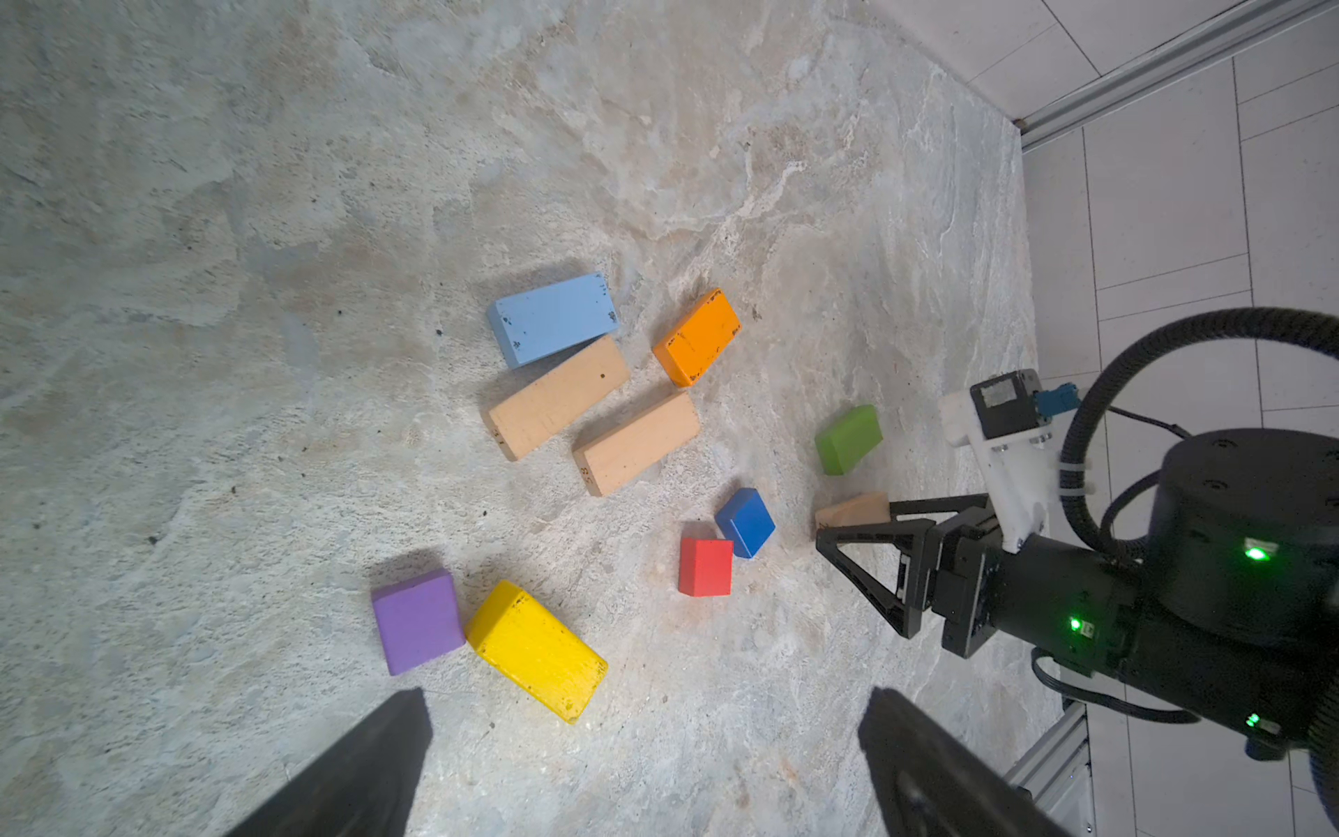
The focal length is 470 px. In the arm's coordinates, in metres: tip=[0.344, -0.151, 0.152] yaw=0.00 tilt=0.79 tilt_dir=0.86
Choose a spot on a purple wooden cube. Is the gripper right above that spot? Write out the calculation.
Purple wooden cube: pixel (419, 621)
Where the gripper would land: (466, 596)
Gap right in the picture ≈ -0.021 m
Gap up in the picture ≈ -0.004 m
Picture right, in the arm's axes = (cos(yaw), sin(yaw)) = (cos(0.00), sin(0.00)) = (1.000, 0.000)
Picture up, in the arm's axes = (-sin(yaw), cos(yaw)) = (0.000, 1.000)
Move = gap right × picture right + gap up × picture up = -0.021 × (1.000, 0.000) + (-0.004) × (0.000, 1.000) = (-0.021, -0.004) m
Goal = tip + move = (0.344, -0.151) + (-0.021, -0.004) = (0.323, -0.155) m
Distance to move = √((-0.021)² + (-0.004)²) = 0.021 m
Lined up (within 0.02 m)? 0.021 ≥ 0.02, so no
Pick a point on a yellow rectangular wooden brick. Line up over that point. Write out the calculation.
Yellow rectangular wooden brick: pixel (535, 651)
Where the gripper would land: (466, 596)
Gap right in the picture ≈ 0.023 m
Gap up in the picture ≈ -0.019 m
Picture right, in the arm's axes = (cos(yaw), sin(yaw)) = (cos(0.00), sin(0.00)) = (1.000, 0.000)
Picture up, in the arm's axes = (-sin(yaw), cos(yaw)) = (0.000, 1.000)
Move = gap right × picture right + gap up × picture up = 0.023 × (1.000, 0.000) + (-0.019) × (0.000, 1.000) = (0.023, -0.019) m
Goal = tip + move = (0.344, -0.151) + (0.023, -0.019) = (0.367, -0.170) m
Distance to move = √(0.023² + (-0.019)²) = 0.030 m
Lined up before moving (within 0.02 m)? 0.030 ≥ 0.02, so no
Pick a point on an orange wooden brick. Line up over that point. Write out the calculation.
Orange wooden brick: pixel (698, 337)
Where the gripper would land: (466, 596)
Gap right in the picture ≈ 0.123 m
Gap up in the picture ≈ 0.130 m
Picture right, in the arm's axes = (cos(yaw), sin(yaw)) = (cos(0.00), sin(0.00)) = (1.000, 0.000)
Picture up, in the arm's axes = (-sin(yaw), cos(yaw)) = (0.000, 1.000)
Move = gap right × picture right + gap up × picture up = 0.123 × (1.000, 0.000) + 0.130 × (0.000, 1.000) = (0.123, 0.130) m
Goal = tip + move = (0.344, -0.151) + (0.123, 0.130) = (0.467, -0.021) m
Distance to move = √(0.123² + 0.130²) = 0.179 m
Lined up before moving (within 0.02 m)? 0.179 ≥ 0.02, so no
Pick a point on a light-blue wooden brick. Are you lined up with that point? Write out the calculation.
Light-blue wooden brick: pixel (555, 319)
Where the gripper would land: (466, 596)
Gap right in the picture ≈ 0.033 m
Gap up in the picture ≈ 0.122 m
Picture right, in the arm's axes = (cos(yaw), sin(yaw)) = (cos(0.00), sin(0.00)) = (1.000, 0.000)
Picture up, in the arm's axes = (-sin(yaw), cos(yaw)) = (0.000, 1.000)
Move = gap right × picture right + gap up × picture up = 0.033 × (1.000, 0.000) + 0.122 × (0.000, 1.000) = (0.033, 0.122) m
Goal = tip + move = (0.344, -0.151) + (0.033, 0.122) = (0.377, -0.029) m
Distance to move = √(0.033² + 0.122²) = 0.126 m
Lined up (within 0.02 m)? 0.126 ≥ 0.02, so no
